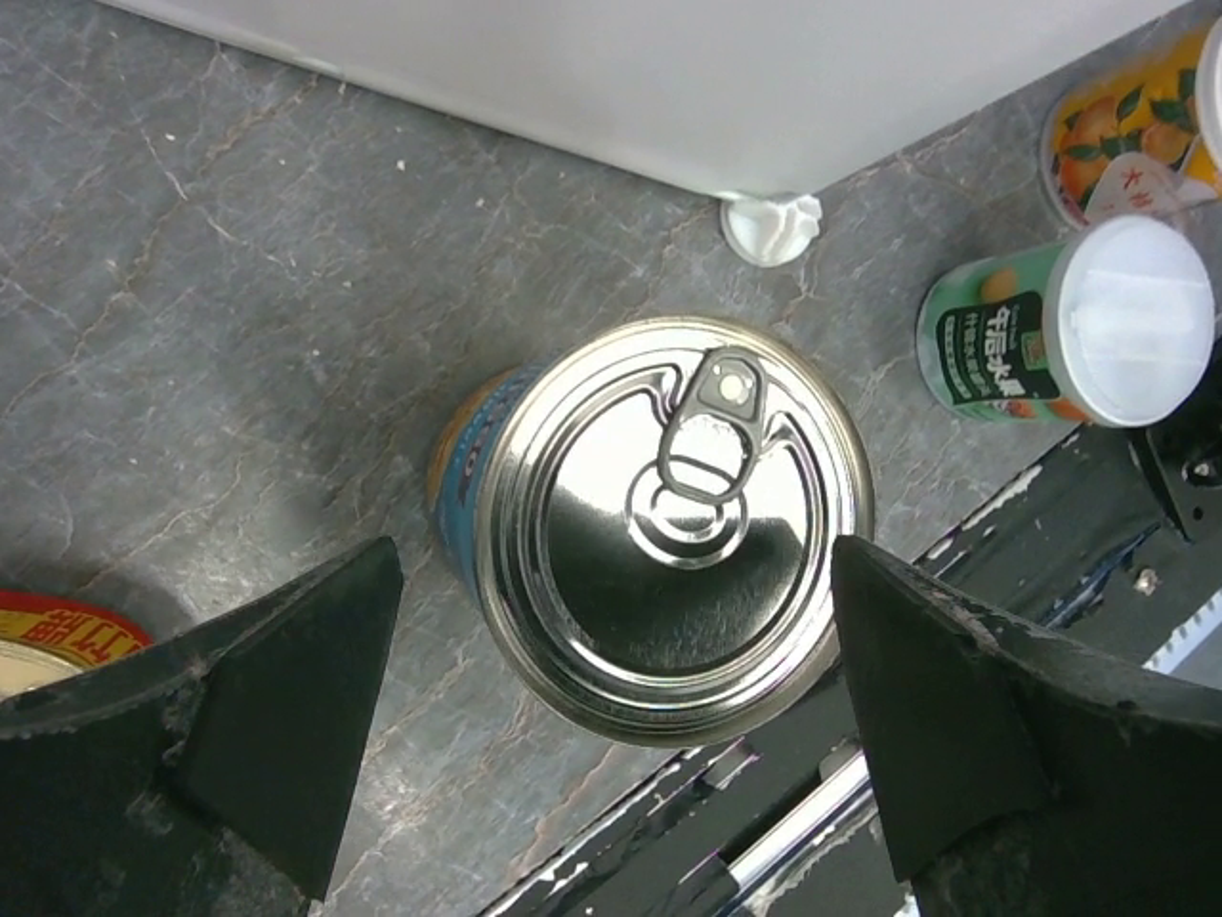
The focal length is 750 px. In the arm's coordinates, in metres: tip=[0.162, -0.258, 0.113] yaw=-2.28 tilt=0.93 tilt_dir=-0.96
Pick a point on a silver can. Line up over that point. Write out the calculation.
Silver can: pixel (642, 497)
Going straight down, the gripper lands at: (611, 553)
Error right in the image ≈ 0.004 m
Error up in the image ≈ 0.010 m
Image right, in the arm's axes = (cos(yaw), sin(yaw)) = (cos(-2.28), sin(-2.28)) = (-0.651, -0.759)
Image up, in the arm's axes = (-sin(yaw), cos(yaw)) = (0.759, -0.651)
Move = error right · image right + error up · image up = 0.004 · (-0.651, -0.759) + 0.010 · (0.759, -0.651) = (0.005, -0.010) m
Goal = tip + move = (0.162, -0.258) + (0.005, -0.010) = (0.167, -0.268) m
Length of the move = √(0.005² + (-0.010)²) = 0.011 m
Already lined up (within 0.02 m)? 0.011 < 0.02, so yes
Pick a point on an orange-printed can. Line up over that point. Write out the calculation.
Orange-printed can: pixel (1131, 144)
Going straight down, the gripper lands at: (611, 553)
Error right in the image ≈ 0.225 m
Error up in the image ≈ 0.137 m
Image right, in the arm's axes = (cos(yaw), sin(yaw)) = (cos(-2.28), sin(-2.28)) = (-0.651, -0.759)
Image up, in the arm's axes = (-sin(yaw), cos(yaw)) = (0.759, -0.651)
Move = error right · image right + error up · image up = 0.225 · (-0.651, -0.759) + 0.137 · (0.759, -0.651) = (-0.042, -0.260) m
Goal = tip + move = (0.162, -0.258) + (-0.042, -0.260) = (0.120, -0.518) m
Length of the move = √((-0.042)² + (-0.260)²) = 0.263 m
Already lined up (within 0.02 m)? 0.263 ≥ 0.02, so no
